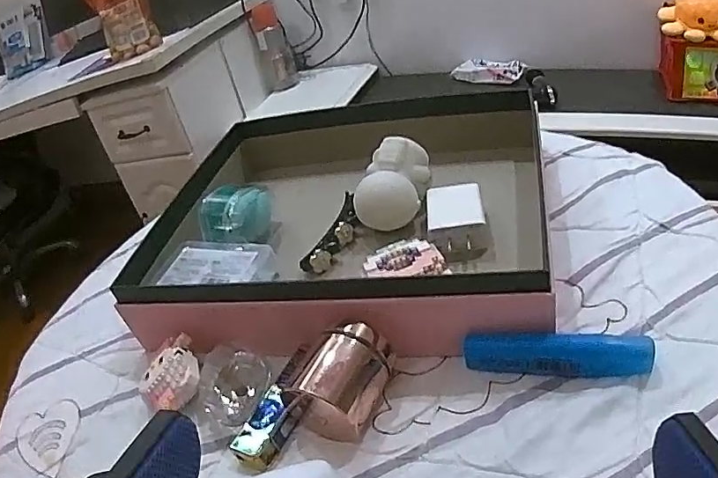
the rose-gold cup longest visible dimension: 6 cm
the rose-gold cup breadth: 4 cm
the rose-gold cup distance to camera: 27 cm
